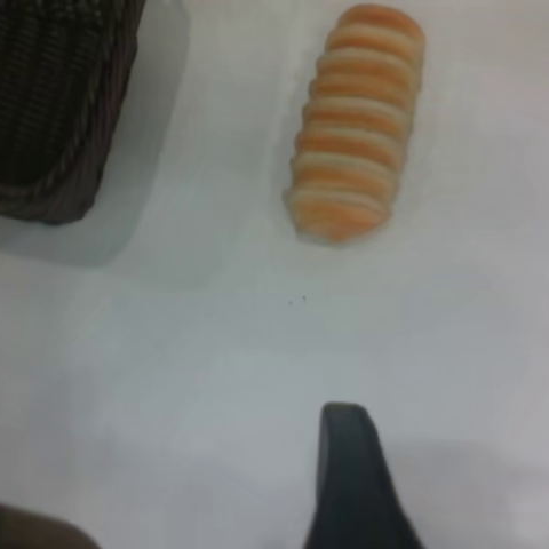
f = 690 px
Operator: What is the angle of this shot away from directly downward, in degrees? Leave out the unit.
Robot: 15
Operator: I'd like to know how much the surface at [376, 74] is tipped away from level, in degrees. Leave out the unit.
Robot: 5
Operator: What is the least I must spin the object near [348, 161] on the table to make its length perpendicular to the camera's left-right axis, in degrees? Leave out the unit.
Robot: 17
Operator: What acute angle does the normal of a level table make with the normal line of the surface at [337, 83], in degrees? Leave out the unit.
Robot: 23
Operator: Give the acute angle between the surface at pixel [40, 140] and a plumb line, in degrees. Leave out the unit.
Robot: 88
